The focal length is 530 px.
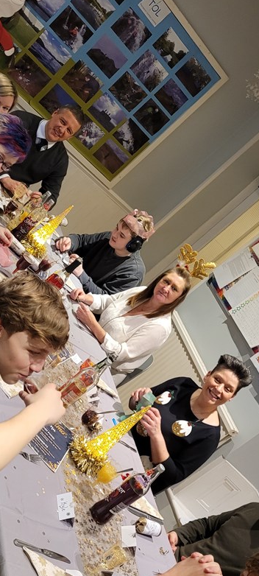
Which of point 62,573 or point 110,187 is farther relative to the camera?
point 110,187

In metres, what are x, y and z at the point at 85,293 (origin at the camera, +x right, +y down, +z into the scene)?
(-0.28, 0.04, 3.44)

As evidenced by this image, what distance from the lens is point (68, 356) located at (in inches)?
94.5

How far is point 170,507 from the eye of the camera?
388 centimetres

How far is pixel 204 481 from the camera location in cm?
388

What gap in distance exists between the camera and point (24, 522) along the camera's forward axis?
53.1 inches

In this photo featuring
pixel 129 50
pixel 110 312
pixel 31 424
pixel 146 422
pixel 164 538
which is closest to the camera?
pixel 31 424

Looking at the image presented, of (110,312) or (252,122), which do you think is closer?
(110,312)

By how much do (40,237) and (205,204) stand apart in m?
2.59

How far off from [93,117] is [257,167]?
160 cm

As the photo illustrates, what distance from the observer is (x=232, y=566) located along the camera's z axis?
229cm

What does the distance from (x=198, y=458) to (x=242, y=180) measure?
3086mm

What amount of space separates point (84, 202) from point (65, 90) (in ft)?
3.22

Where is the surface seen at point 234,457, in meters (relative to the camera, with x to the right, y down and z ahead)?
(0.79, 1.26, 3.91)

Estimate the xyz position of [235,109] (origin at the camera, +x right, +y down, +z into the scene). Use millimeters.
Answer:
(983, -1642, 5029)

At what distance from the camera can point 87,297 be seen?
317cm

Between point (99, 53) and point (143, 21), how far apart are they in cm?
42

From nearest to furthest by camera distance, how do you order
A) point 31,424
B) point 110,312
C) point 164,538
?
point 31,424, point 164,538, point 110,312

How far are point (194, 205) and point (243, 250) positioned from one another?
765 mm

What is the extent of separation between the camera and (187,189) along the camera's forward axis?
522 centimetres

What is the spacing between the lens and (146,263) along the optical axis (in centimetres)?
544

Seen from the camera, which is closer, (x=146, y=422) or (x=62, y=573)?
(x=62, y=573)

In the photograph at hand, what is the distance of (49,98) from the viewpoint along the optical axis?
457 cm
